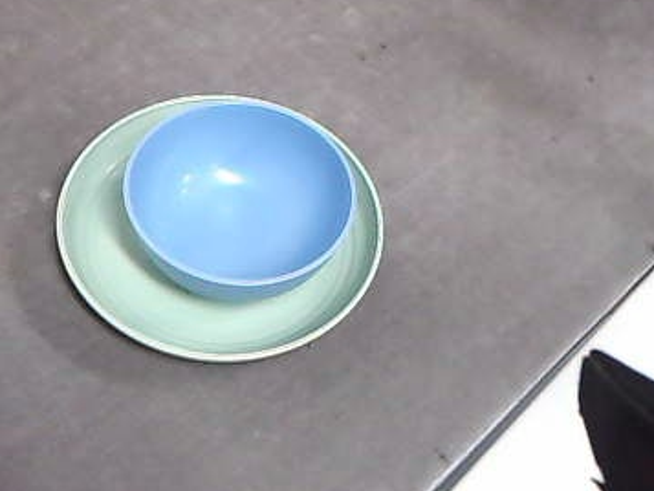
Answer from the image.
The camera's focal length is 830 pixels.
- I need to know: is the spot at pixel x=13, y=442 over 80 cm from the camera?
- No
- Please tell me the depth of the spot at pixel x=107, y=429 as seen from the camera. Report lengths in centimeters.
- 45 cm
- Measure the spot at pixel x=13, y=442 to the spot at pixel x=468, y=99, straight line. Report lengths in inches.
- 16 in
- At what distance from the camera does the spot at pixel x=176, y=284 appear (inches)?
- 20 in
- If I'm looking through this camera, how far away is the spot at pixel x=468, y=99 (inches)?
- 25 in
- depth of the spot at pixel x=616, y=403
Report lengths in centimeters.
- 11 cm
